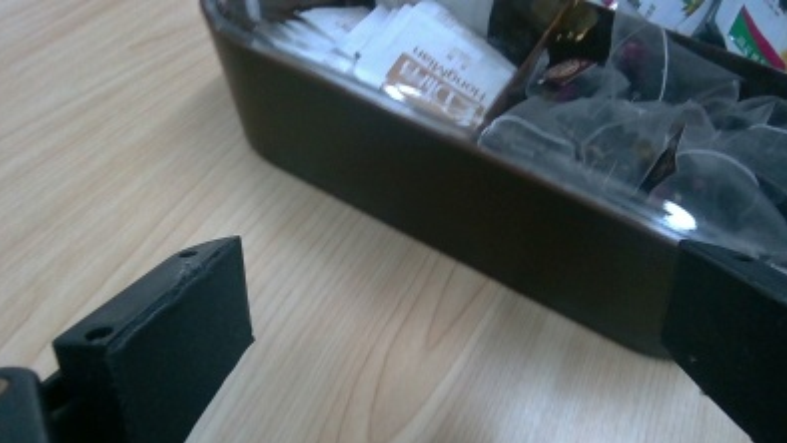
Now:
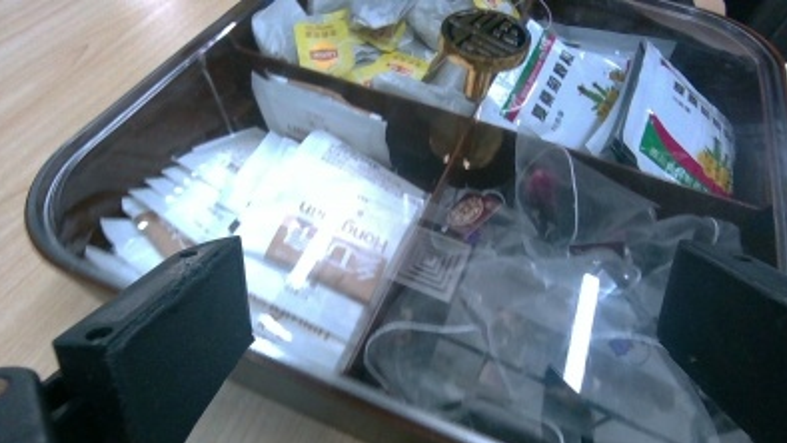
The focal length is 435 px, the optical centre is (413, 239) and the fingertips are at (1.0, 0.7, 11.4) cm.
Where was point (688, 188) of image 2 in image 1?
[773, 69]
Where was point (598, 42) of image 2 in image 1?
out of view
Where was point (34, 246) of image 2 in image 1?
[207, 20]
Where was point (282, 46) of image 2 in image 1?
out of view
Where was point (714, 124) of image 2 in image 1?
out of view
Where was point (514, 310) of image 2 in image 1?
[605, 135]
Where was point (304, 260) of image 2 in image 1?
[415, 92]
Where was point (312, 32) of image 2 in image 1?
out of view
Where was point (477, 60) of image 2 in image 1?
out of view
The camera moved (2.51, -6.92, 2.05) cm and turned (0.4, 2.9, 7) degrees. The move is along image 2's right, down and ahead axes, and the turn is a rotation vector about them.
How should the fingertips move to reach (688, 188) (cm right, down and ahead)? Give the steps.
Match in image 1: (773, 69)
Lens distortion: small
Without the rotation = (773, 69) rotated by (-0.4, -2.9, -7) degrees = (715, 39)
Disparity in y = 39 − 188 = -149 px
Pixels from centre = 39 − 239 = -200 px
Depth = (focal length × move down − pixels from centre × move ahead) / disparity = (435 × (-6.92) − (-200) × 2.05) / (-149) = (-3010.2 − (-410)) / (-149) = -2600.2 / (-149) = 17.5 cm
Right of the camera = (x − centre x) × depth / focal length = (688 − 413) × 17.5 / 435 = 11.1 cm
Down from the camera = (y − centre y) × depth / focal length = (188 − 239) × 17.5 / 435 = -2.1 cm
Offset = (right, down, depth) − fingertips = (11.1, -2.1, 17.5) − (1.0, 0.7, 11.4) = (10.1, -2.8, 6.1) cm
Is that point where the fingertips would close? no
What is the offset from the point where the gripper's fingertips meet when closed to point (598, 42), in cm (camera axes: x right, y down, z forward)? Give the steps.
Match in image 1: out of view, so can't triangulate
Estimated depth ≈ 25.8 cm
Right of the camera ≈ 11.1 cm
Down from the camera ≈ -11.8 cm
Offset = (right, down, depth) − fingertips = (11.1, -11.8, 25.8) − (1.0, 0.7, 11.4) = (10.1, -12.5, 14.4) cm
Is that point where the fingertips would close? no
